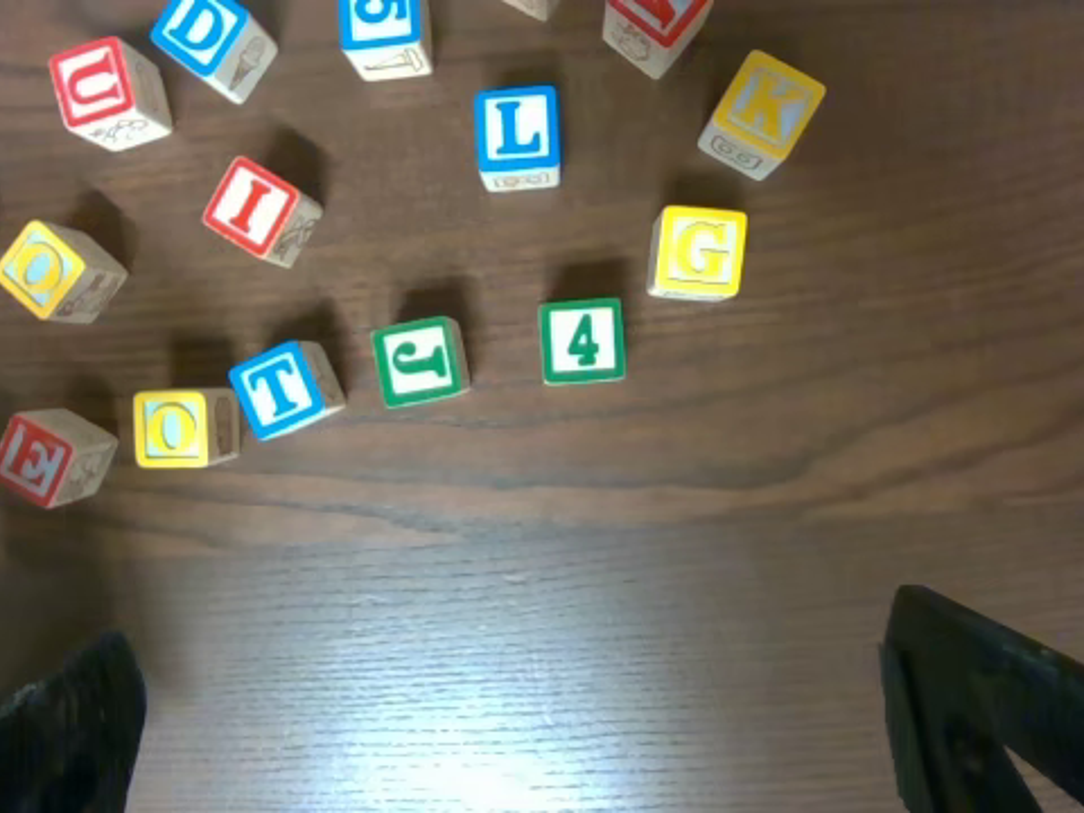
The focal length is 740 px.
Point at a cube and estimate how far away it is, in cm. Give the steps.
Position in the image: (57, 272)
Edges: (32, 310), (88, 237)
Size in the image = sqrt((88 - 32)^2 + (310 - 237)^2) = 92 px
Physical size: about 3.7 cm
Depth = focal length * physical size / size in the image = 740 * 3.7 / 92 = 29.8 cm
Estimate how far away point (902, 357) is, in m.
0.289
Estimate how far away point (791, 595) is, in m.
0.297
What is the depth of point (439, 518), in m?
0.309
